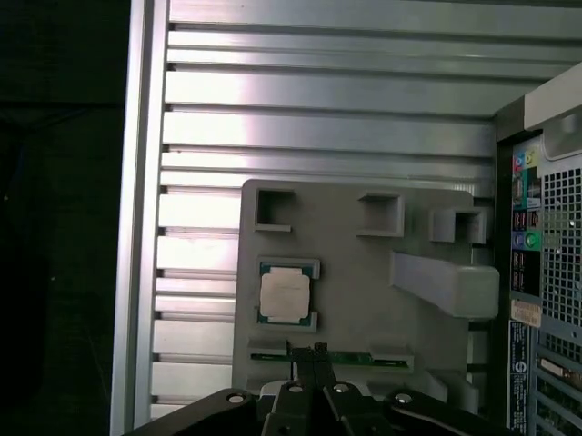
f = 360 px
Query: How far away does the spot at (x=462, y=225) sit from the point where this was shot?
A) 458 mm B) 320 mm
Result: B
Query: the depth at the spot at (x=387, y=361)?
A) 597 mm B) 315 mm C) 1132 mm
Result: B
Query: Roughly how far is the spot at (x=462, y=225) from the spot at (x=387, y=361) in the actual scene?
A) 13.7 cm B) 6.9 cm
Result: A
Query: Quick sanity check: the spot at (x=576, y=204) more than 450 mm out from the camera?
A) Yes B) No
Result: B
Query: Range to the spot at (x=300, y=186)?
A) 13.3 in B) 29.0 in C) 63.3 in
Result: A
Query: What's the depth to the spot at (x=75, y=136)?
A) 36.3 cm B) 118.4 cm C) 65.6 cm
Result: B
